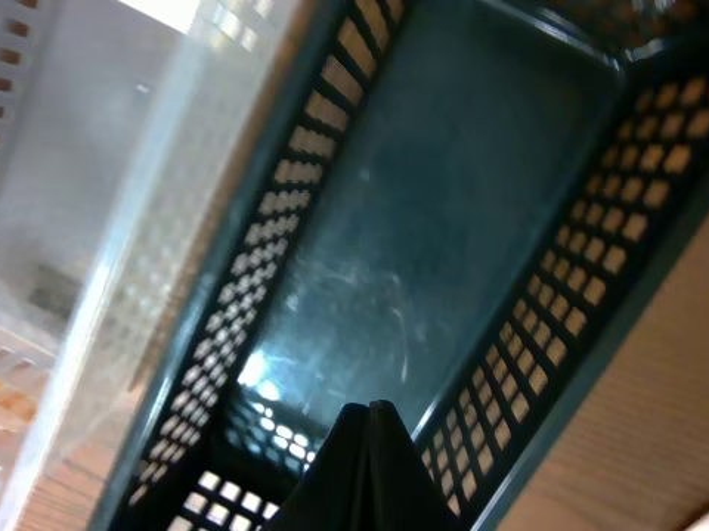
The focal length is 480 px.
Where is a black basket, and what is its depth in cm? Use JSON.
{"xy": [514, 137], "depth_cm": 21.6}
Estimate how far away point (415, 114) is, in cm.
21.7
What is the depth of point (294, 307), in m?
0.240
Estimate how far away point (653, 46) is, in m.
0.191
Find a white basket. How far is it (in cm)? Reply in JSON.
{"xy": [71, 117], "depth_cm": 23.7}
